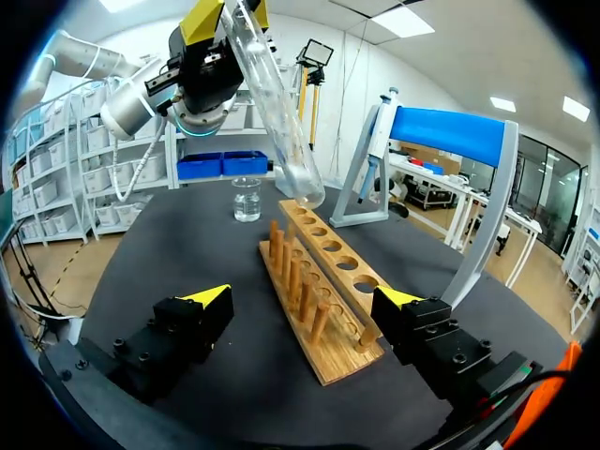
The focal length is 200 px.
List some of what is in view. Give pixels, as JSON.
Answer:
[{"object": "test tube", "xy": [277, 104]}]

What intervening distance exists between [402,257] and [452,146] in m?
0.215

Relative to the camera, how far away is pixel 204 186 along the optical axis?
25.26 inches

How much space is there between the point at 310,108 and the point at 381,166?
2.177 meters

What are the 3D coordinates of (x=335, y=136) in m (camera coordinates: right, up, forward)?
(0.425, 1.123, 2.518)

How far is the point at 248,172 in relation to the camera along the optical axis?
5.613ft

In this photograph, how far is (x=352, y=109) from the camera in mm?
2458

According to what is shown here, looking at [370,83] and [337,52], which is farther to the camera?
[370,83]

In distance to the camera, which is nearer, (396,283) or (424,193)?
(396,283)

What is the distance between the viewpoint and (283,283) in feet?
0.785

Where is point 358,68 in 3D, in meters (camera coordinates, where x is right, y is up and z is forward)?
(0.800, 2.195, 2.207)

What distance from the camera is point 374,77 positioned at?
234.6 centimetres

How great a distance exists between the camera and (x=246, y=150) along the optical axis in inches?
85.73

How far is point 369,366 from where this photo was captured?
150 millimetres

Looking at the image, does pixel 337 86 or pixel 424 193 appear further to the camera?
pixel 424 193

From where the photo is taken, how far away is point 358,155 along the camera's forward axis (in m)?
0.377

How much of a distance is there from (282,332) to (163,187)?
2142 millimetres

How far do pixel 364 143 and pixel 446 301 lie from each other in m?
0.318
